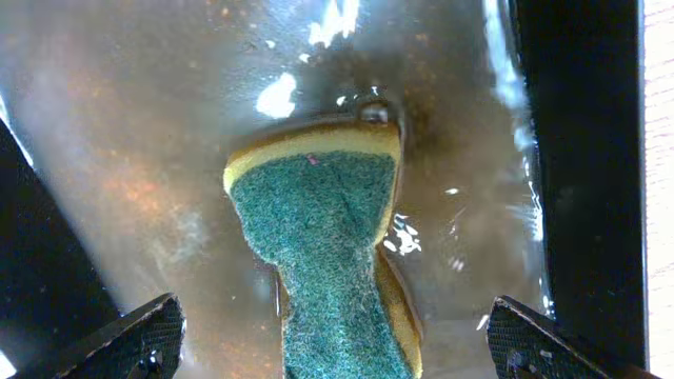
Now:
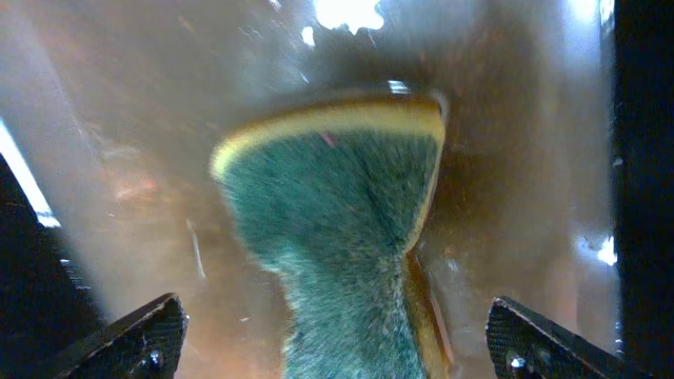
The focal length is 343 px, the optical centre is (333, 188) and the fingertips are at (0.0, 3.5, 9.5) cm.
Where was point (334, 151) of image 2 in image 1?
[317, 168]
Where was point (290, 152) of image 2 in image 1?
[283, 170]
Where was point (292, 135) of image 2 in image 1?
[284, 156]
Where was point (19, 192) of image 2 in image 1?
[51, 207]
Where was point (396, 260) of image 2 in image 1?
[368, 251]
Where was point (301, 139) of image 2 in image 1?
[291, 159]
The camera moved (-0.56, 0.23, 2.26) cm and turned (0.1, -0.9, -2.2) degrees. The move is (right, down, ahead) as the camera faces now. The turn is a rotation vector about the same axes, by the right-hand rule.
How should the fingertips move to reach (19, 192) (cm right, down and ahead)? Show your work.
Same point in image 1: (51, 207)
Lens distortion: small
Corrected for the turn = (51, 207) rotated by (-0.1, 0.9, 2.2) degrees = (59, 197)
Parallax in x = 59 − 19 = 40 px
Pixels from centre = 59 − 333 = -274 px
Depth = (focal length × move right − pixels from centre × move ahead) ÷ parallax = (343 × (-0.56) − (-274) × 2.26) ÷ 40 = (-192.08 − (-619.24)) ÷ 40 = 427.16 ÷ 40 = 10.7 cm
Right of the camera = (x − centre x) × depth ÷ focal length = (19 − 333) × 10.7 ÷ 343 = -9.8 cm
Down from the camera = (y − centre y) × depth ÷ focal length = (192 − 188) × 10.7 ÷ 343 = 0.1 cm
From the fingertips = (right, down, depth) − fingertips = (-9.8, 0.1, 10.7) − (0.0, 3.5, 9.5) = (-9.8, -3.4, 1.2) cm
Would closing now pinch that exact spot? no
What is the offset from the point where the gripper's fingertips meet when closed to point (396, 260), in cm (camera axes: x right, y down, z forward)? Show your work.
Same point in image 1: (368, 251)
Lens distortion: small
Corrected for the turn = (368, 251) rotated by (-0.1, 0.9, 2.2) degrees = (371, 253)
Parallax in x = 371 − 396 = -25 px
Pixels from centre = 371 − 333 = 38 px
Depth = (focal length × move right − pixels from centre × move ahead) ÷ parallax = (343 × (-0.56) − 38 × 2.26) ÷ (-25) = (-192.08 − 85.88) ÷ (-25) = -277.96 ÷ (-25) = 11.1 cm
Right of the camera = (x − centre x) × depth ÷ focal length = (396 − 333) × 11.1 ÷ 343 = 2.0 cm
Down from the camera = (y − centre y) × depth ÷ focal length = (260 − 188) × 11.1 ÷ 343 = 2.3 cm
From the fingertips = (right, down, depth) − fingertips = (2.0, 2.3, 11.1) − (0.0, 3.5, 9.5) = (2.0, -1.2, 1.6) cm
Would closing now pinch that exact spot? no
